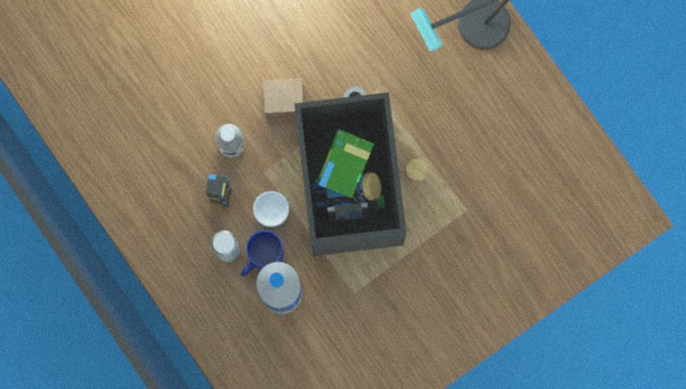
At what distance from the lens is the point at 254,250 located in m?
4.220

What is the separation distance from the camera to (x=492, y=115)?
4.265m

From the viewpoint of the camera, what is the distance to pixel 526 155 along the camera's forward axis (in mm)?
4252

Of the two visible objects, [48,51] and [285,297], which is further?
[48,51]

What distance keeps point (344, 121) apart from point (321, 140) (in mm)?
66

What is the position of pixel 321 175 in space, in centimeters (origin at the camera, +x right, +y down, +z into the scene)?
(-4.5, -4.0, 404.0)

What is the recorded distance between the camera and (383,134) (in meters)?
4.257

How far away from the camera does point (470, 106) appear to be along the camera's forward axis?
4.268 m

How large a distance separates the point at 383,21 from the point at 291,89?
26.7 cm

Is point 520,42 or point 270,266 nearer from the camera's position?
point 270,266

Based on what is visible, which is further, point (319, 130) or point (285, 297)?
point (319, 130)

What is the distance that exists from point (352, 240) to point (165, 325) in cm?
124.5

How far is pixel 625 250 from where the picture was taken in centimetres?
422.2

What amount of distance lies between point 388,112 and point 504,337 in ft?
1.858

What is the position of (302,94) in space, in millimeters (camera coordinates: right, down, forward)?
(-88, -220, 4247)

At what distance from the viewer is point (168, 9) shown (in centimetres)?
430.1

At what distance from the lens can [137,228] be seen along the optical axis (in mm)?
4231
